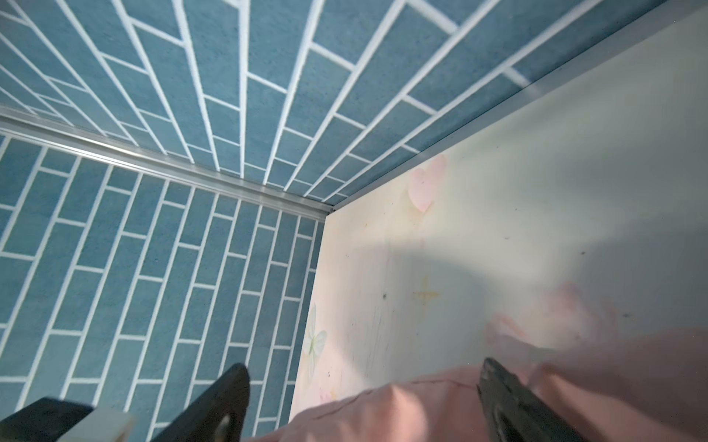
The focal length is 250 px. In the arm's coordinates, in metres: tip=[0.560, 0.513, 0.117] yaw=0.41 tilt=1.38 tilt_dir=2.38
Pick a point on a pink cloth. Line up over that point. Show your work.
Pink cloth: at (628, 390)
Where the gripper would land: (512, 383)
Gap right in the picture ≈ 0.045 m
Gap up in the picture ≈ -0.007 m
Picture right, in the arm's axes = (cos(yaw), sin(yaw)) = (cos(0.41), sin(0.41)) = (0.917, 0.399)
Picture up, in the arm's axes = (-sin(yaw), cos(yaw)) = (-0.399, 0.917)
Move = gap right · picture right + gap up · picture up = 0.045 · (0.917, 0.399) + (-0.007) · (-0.399, 0.917) = (0.044, 0.012) m
Goal = tip + move = (0.560, 0.513) + (0.044, 0.012) = (0.604, 0.525) m
Length of the move = √(0.044² + 0.012²) = 0.046 m
Lined up before the move (within 0.02 m)? 0.046 ≥ 0.02, so no
